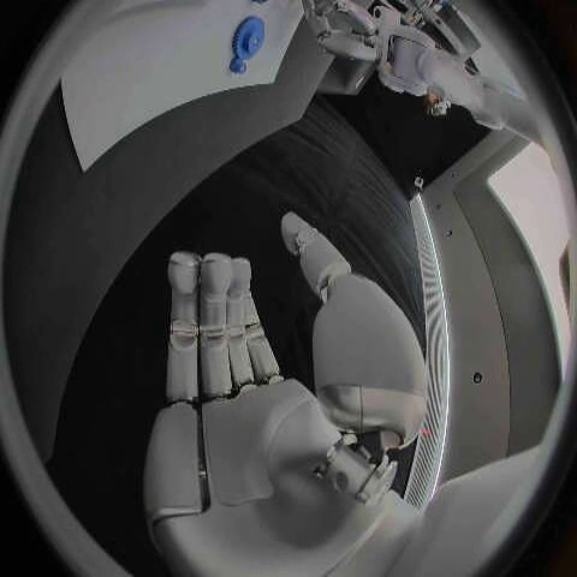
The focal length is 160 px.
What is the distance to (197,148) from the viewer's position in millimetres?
230

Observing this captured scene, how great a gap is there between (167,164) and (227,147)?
0.182 metres

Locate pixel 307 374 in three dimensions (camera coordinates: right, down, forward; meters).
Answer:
(0.087, 0.254, 0.562)

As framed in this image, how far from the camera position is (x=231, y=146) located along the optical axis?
0.331m

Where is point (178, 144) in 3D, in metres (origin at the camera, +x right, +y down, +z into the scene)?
(-0.163, -0.179, 0.182)

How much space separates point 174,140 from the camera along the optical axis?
0.558 ft

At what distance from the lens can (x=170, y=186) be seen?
0.736 ft

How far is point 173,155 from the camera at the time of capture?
7.40 inches

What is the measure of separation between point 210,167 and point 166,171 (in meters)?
0.141

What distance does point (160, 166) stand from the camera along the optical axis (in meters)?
0.175

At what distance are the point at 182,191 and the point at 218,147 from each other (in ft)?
0.364

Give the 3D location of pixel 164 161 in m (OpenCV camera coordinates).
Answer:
(-0.181, -0.153, 0.176)

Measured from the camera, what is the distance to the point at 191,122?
0.572 ft

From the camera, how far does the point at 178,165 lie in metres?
0.211

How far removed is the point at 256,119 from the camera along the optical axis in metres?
0.342

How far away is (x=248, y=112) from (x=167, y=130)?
0.223 m
